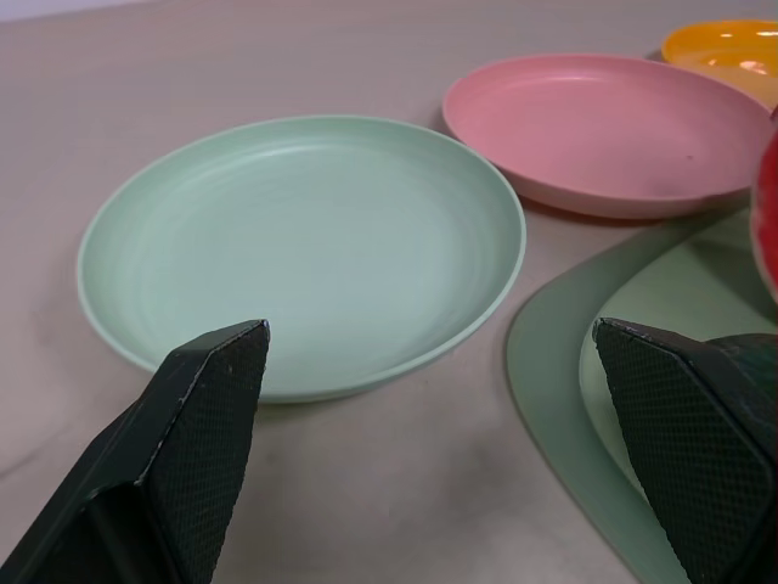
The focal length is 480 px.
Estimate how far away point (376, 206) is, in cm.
25.6
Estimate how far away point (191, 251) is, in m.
0.232
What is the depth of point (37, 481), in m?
0.156
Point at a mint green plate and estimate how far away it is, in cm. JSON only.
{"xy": [304, 245], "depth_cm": 23.6}
